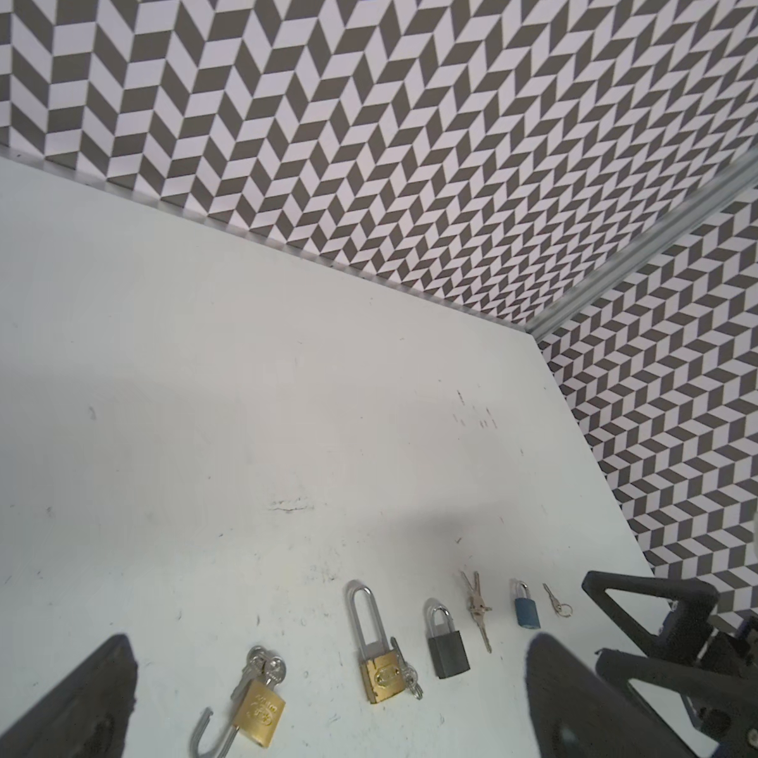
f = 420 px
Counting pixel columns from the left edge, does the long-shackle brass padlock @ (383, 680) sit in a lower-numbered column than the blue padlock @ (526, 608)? Yes.
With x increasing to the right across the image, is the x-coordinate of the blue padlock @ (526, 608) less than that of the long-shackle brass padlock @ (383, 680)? No.
